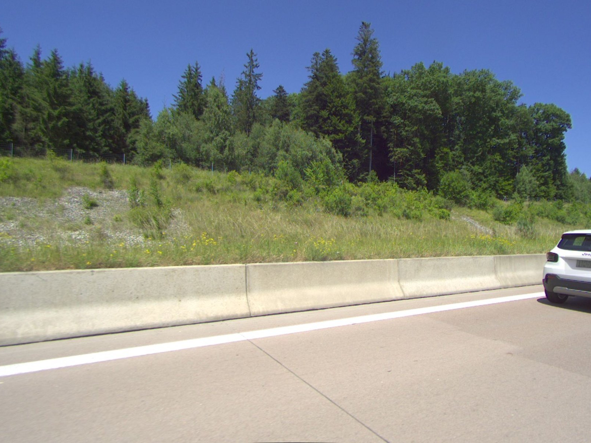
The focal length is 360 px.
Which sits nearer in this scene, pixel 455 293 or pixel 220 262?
pixel 220 262

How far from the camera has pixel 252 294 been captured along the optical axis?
19.9ft

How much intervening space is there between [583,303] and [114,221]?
2960 cm

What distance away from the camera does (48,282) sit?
4.69 metres

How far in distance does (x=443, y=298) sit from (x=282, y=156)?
156 feet

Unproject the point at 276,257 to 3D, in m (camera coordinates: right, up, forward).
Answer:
(-0.36, -0.64, 6.78)

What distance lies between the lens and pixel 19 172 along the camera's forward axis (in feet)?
96.5

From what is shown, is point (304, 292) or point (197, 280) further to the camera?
point (304, 292)

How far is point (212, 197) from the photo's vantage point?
3684 cm

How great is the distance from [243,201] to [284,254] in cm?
3151

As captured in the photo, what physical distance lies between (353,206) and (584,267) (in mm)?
40197

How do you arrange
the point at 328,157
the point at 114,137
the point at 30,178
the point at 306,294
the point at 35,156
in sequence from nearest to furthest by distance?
1. the point at 306,294
2. the point at 30,178
3. the point at 35,156
4. the point at 328,157
5. the point at 114,137

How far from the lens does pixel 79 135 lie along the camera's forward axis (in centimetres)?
4358

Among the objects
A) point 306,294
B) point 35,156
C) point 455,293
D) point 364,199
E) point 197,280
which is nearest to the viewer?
point 197,280

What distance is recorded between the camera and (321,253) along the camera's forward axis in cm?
704

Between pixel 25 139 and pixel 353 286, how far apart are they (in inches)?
1781

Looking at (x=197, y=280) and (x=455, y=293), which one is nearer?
(x=197, y=280)

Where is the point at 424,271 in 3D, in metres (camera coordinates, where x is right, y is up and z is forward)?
(2.96, -1.10, 8.27)

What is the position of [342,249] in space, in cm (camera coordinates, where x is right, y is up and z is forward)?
(97, -54, 747)

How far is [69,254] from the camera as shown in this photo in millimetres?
5148

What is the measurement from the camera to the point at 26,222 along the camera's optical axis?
25.5 m

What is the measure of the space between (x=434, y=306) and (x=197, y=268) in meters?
4.33

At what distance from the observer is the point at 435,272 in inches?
333
